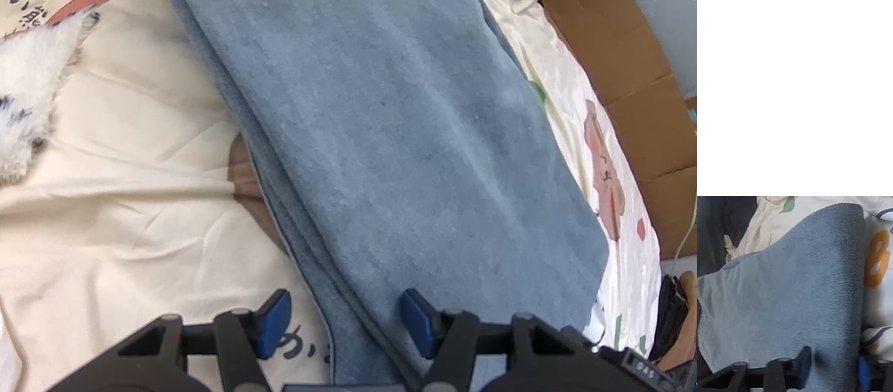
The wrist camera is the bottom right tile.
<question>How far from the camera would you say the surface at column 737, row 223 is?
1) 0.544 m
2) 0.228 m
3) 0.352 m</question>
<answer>1) 0.544 m</answer>
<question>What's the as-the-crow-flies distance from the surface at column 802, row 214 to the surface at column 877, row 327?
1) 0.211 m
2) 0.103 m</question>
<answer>1) 0.211 m</answer>
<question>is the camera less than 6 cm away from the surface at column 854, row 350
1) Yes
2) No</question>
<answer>2) No</answer>
